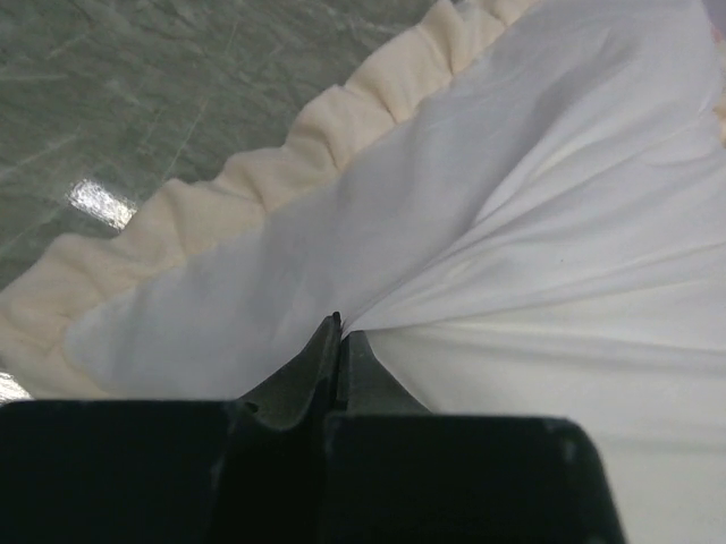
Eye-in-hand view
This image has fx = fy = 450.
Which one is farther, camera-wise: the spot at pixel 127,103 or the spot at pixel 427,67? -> the spot at pixel 127,103
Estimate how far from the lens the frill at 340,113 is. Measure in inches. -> around 9.9in
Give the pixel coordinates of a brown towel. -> I can't find the brown towel in this picture.
